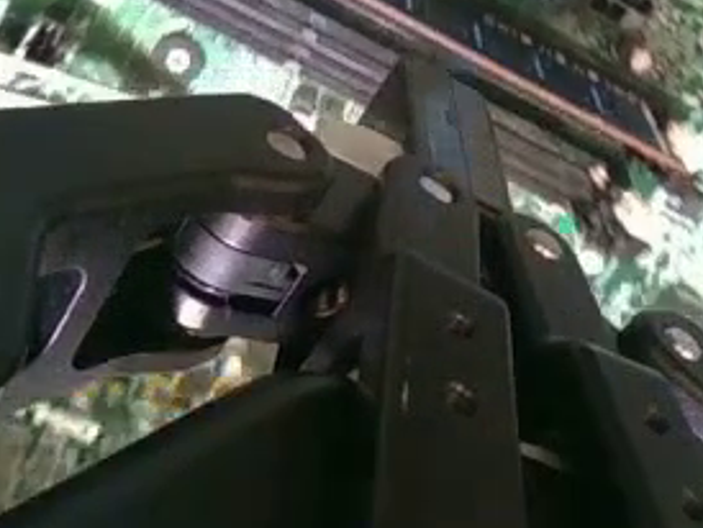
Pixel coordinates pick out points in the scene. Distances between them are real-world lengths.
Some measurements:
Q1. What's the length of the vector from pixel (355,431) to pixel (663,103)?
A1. ~17.5 cm

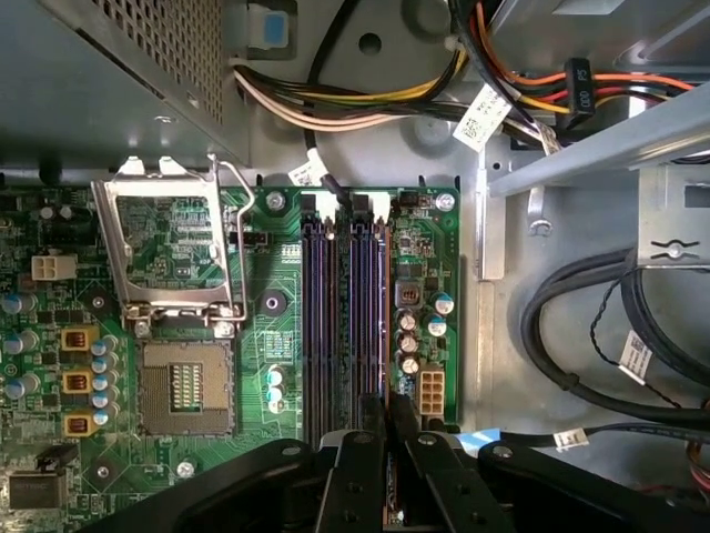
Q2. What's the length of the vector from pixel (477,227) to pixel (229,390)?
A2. ~13.1 cm

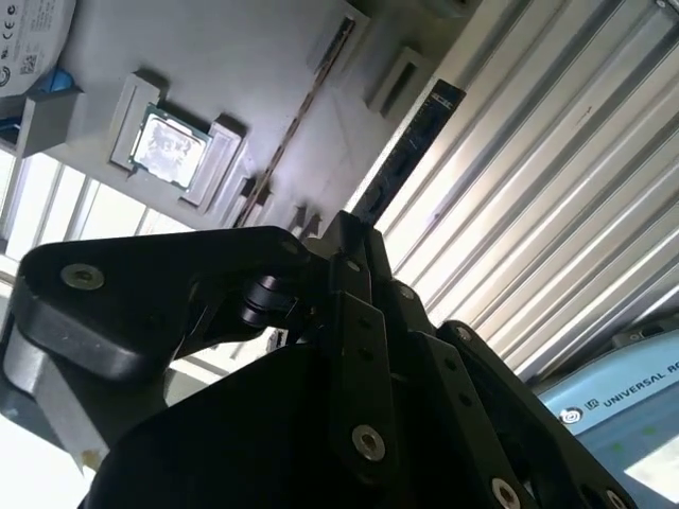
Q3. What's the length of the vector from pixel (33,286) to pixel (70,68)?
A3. ~20.9 cm

